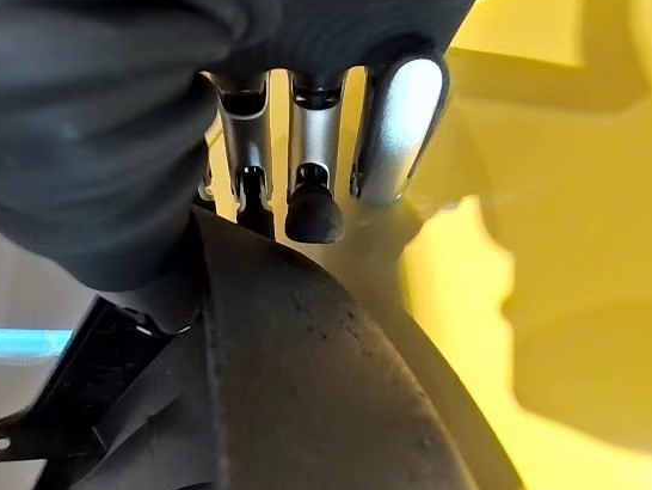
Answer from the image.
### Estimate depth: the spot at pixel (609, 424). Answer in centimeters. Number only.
10.0

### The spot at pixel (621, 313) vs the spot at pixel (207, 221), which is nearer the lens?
spot at pixel (207, 221)

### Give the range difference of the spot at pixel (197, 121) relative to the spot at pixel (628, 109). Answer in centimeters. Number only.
-6.4

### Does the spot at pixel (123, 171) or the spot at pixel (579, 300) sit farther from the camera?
spot at pixel (579, 300)

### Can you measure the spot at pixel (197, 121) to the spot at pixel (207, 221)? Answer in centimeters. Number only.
2.8

